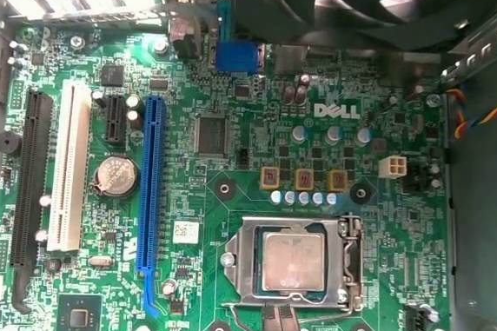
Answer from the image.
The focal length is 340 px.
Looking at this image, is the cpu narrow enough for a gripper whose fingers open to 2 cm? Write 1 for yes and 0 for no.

0

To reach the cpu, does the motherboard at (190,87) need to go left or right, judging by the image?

right

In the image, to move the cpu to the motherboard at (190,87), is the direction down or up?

up

